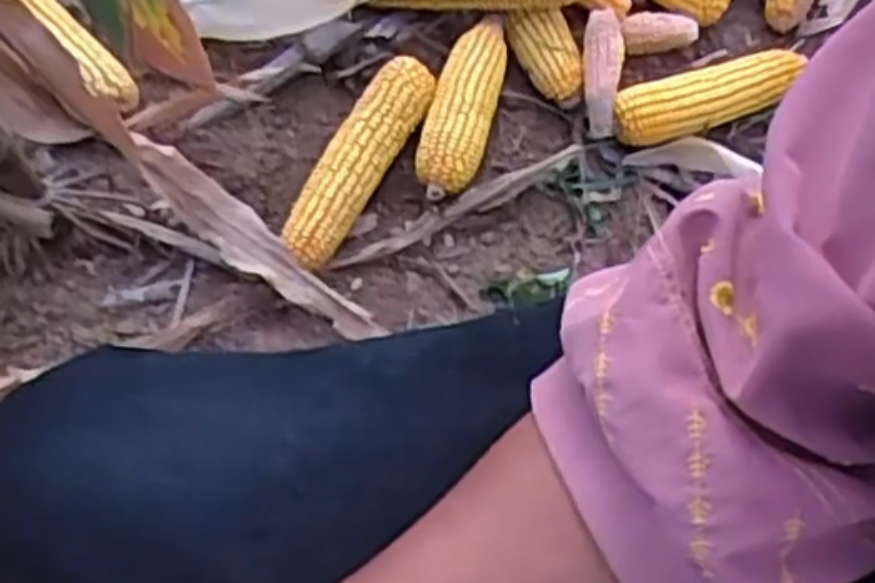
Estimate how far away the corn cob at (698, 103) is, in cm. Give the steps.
Opposite edges: (614, 119), (803, 69)
Real size ≈ 18.0 cm
Size in the image = √((803 − 614)² + (119 − 69)²) = 196 px
Focal length ≈ 1030 px
Distance from the camera = focal length × real size ÷ size in the image = 1030 × 18.0 ÷ 196 = 94.6 cm
